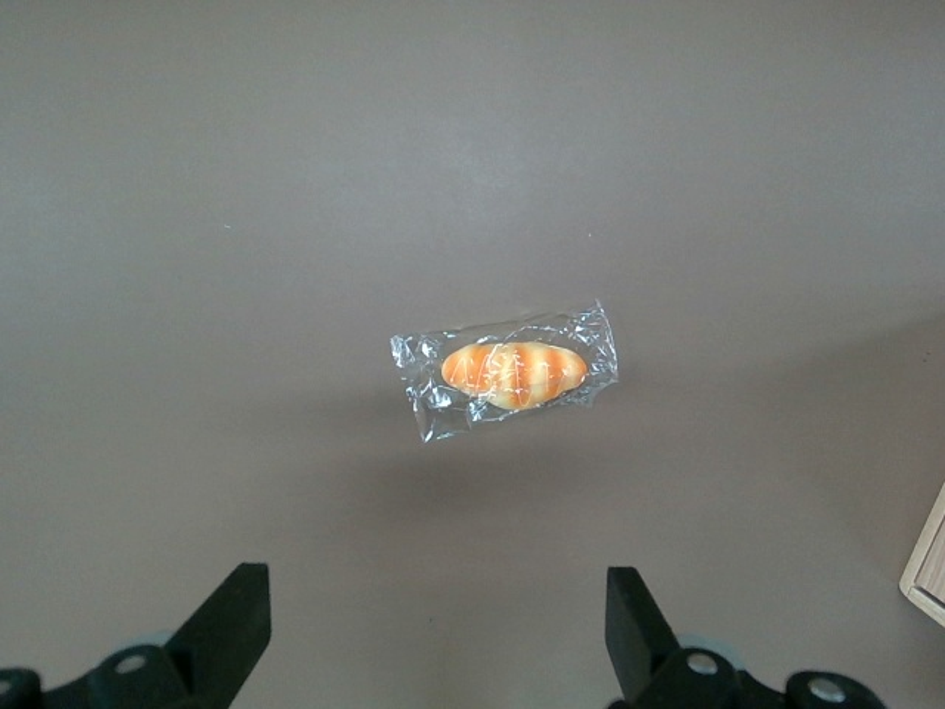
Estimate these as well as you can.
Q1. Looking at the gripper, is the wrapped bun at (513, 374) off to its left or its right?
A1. right

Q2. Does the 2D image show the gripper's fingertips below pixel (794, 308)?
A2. yes

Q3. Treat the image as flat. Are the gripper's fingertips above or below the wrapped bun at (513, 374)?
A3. below

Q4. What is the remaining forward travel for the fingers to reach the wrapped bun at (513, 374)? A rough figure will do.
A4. approximately 0.35 metres

